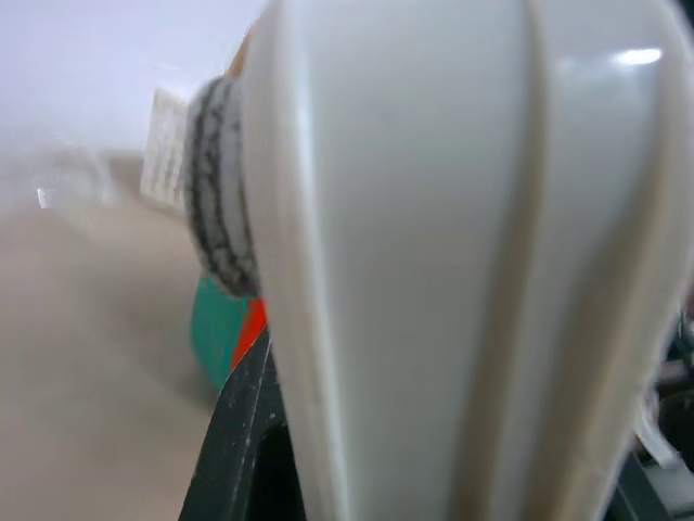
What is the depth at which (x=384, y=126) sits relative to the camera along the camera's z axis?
0.06 meters

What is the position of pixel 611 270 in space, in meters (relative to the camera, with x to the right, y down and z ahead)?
(0.039, 0.001, 0.062)

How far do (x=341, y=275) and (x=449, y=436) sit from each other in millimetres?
31

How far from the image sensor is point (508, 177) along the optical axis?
6.3 cm

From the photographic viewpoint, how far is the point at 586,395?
0.06m

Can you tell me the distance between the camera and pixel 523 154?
62 mm

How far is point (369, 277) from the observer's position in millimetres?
66

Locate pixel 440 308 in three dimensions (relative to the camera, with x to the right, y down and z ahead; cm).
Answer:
(1.4, 0.7, 6.5)

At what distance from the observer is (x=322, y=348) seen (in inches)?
2.70

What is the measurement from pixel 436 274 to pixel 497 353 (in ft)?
0.05

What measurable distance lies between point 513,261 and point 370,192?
0.078 feet

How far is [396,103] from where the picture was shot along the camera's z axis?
64 mm

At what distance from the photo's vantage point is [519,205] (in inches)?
2.48

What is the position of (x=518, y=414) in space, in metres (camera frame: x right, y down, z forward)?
(0.026, 0.023, 0.065)

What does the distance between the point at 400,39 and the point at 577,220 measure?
0.04 meters

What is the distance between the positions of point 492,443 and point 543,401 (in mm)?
10

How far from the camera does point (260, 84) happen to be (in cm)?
6.3
